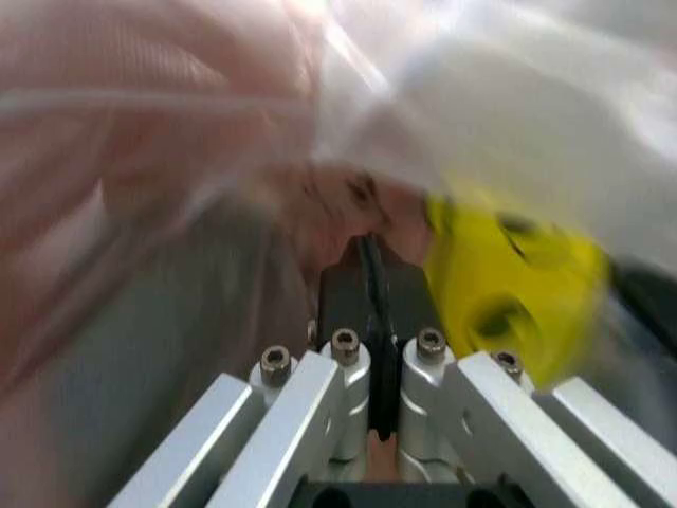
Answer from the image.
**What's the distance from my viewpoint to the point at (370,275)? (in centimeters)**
11.4 cm

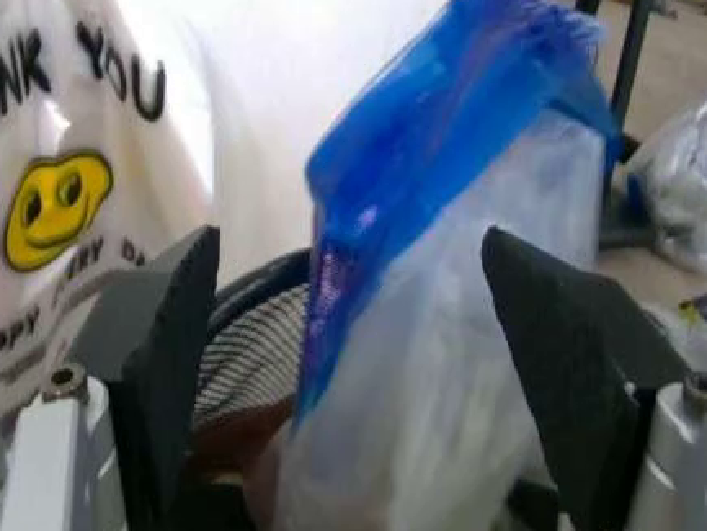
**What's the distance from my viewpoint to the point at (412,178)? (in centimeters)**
16.9 cm

